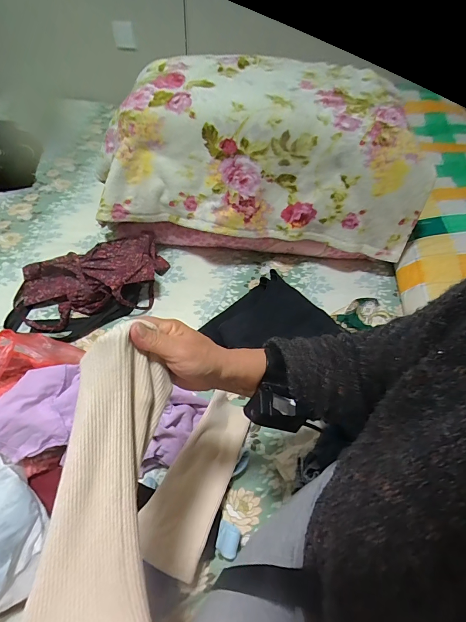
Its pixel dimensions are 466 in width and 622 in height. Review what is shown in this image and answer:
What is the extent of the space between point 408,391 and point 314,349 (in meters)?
0.136

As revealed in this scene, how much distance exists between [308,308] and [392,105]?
19.20 inches

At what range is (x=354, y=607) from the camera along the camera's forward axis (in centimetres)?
25.2

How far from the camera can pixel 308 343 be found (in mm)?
393

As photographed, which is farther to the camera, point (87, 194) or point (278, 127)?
point (87, 194)

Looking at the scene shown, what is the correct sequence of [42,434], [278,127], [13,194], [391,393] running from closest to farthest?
[391,393] < [42,434] < [278,127] < [13,194]

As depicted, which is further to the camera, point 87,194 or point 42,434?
point 87,194

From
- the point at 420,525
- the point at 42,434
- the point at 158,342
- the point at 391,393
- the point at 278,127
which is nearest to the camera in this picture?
the point at 420,525

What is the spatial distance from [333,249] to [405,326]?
0.576 meters

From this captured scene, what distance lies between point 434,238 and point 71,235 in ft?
3.154

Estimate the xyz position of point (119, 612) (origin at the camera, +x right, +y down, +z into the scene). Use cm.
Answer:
(-9.0, 23.9, 26.1)

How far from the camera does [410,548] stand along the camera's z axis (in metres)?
0.236

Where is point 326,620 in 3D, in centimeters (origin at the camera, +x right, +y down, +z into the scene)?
(7.5, 25.0, 26.5)

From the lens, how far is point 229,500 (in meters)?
0.541

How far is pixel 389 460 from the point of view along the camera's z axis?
0.258 meters

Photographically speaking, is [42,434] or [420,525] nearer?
[420,525]

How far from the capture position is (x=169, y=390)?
0.336m

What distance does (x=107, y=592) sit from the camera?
0.861 feet

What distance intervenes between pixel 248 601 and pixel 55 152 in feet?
4.357

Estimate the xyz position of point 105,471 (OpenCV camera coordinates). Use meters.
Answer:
(-0.110, 0.138, 0.281)

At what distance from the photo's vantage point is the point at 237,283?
84.5cm

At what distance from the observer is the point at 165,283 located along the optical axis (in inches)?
32.74

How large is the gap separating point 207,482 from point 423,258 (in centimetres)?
71.2
